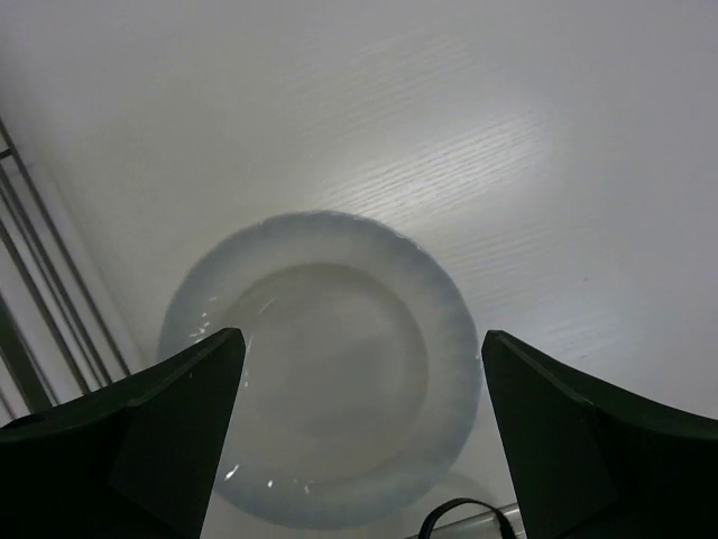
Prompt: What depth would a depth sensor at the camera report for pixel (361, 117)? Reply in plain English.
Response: Seen from the camera, pixel (361, 117) lies at a depth of 26.3 centimetres.

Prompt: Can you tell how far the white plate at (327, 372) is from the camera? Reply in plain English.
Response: The depth of the white plate at (327, 372) is 27.7 centimetres.

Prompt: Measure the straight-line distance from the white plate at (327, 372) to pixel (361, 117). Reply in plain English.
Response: The white plate at (327, 372) and pixel (361, 117) are 15.7 centimetres apart.

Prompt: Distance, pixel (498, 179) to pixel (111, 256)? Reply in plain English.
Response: Pixel (498, 179) and pixel (111, 256) are 24.4 centimetres apart.

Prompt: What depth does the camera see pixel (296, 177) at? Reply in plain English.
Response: The distance from the camera to pixel (296, 177) is 26.7 centimetres.

